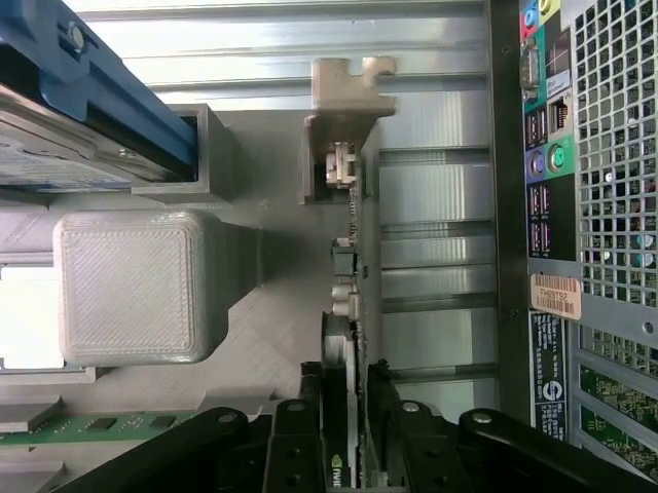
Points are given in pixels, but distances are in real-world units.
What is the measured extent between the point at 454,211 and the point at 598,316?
0.288 feet

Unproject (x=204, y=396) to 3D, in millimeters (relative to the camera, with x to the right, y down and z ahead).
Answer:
(-66, 77, 213)

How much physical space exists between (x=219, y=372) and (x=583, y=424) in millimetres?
187

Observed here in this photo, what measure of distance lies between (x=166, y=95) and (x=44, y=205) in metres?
0.085

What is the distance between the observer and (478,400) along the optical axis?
0.222 m

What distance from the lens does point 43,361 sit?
0.194m

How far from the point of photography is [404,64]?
0.711 feet

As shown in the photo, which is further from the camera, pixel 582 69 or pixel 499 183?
pixel 499 183

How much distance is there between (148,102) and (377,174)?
0.402 ft

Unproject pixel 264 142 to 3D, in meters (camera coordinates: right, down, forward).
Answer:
(-0.033, -0.057, 0.211)

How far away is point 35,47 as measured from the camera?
0.073 m

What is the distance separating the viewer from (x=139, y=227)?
71mm

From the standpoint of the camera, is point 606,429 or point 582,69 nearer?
point 582,69

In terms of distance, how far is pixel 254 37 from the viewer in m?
0.214

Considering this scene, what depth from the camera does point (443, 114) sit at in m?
0.218

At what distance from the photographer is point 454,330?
22.2 cm

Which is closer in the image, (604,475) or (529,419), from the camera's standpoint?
(604,475)

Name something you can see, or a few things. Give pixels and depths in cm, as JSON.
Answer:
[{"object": "gray ribbed block", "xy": [135, 289], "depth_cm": 7.1}, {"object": "graphics card", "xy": [346, 344], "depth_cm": 13.6}]
